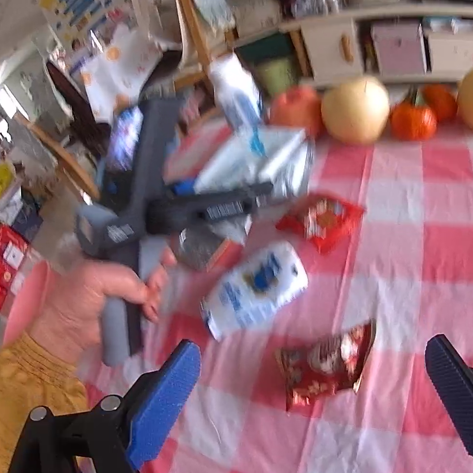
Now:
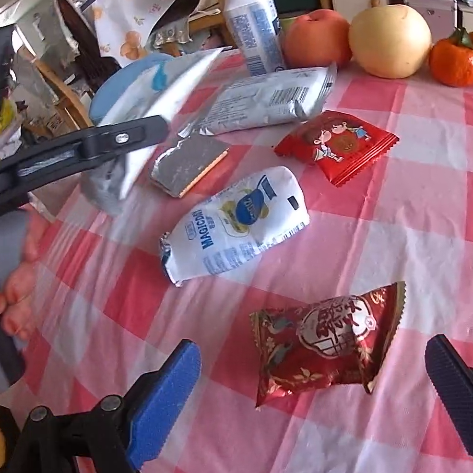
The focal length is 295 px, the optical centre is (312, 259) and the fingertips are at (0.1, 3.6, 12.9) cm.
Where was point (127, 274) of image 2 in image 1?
[172, 333]
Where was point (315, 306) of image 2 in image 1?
[318, 341]
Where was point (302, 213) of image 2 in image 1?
[302, 279]
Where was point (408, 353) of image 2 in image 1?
[385, 365]
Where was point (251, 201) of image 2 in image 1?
[265, 273]
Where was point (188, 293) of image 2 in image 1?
[226, 343]
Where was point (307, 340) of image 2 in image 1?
[314, 365]
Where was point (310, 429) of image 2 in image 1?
[324, 425]
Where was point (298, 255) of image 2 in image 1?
[303, 308]
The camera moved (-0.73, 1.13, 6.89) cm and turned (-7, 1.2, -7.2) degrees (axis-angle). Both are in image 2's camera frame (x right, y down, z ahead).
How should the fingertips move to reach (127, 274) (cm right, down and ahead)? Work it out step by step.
In image 1: (172, 333)
Lens distortion: too large to triangulate
Depth ≈ 18.9 cm
Right of the camera ≈ -13.8 cm
Down from the camera ≈ 1.1 cm
From the fingertips = (right, down, depth) - fingertips = (-13.8, 1.1, 18.9) - (0.1, 3.6, 12.9) = (-13.9, -2.5, 6.0) cm
Would the fingertips close on that exact spot? no
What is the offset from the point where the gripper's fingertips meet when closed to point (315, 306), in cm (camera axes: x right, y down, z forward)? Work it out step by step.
In image 1: (318, 341)
Lens distortion: too large to triangulate
Depth ≈ 13.1 cm
Right of the camera = (x - centre x) × depth / focal length = (315 - 312) × 13.1 / 295 = 0.1 cm
Down from the camera = (y - centre y) × depth / focal length = (306 - 259) × 13.1 / 295 = 2.1 cm
From the fingertips = (right, down, depth) - fingertips = (0.1, 2.1, 13.1) - (0.1, 3.6, 12.9) = (0.0, -1.5, 0.2) cm
Would the fingertips close on that exact spot? maybe
